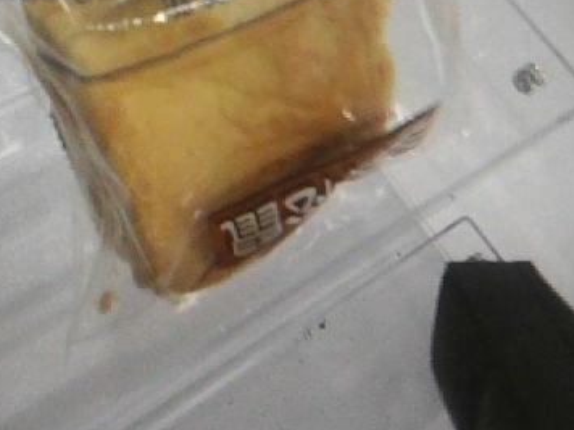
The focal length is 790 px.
How much farther the point at <226, 305> is than the point at <170, 240> from the camera: 146 millimetres.
How much farther the point at <49, 306> is than the point at <212, 266> from the camera: 122 millimetres.
How much farther the point at <31, 337> is than the point at <189, 95> from the camera: 142 millimetres.
The distance between the lens and the point at <210, 208> is 169 millimetres.
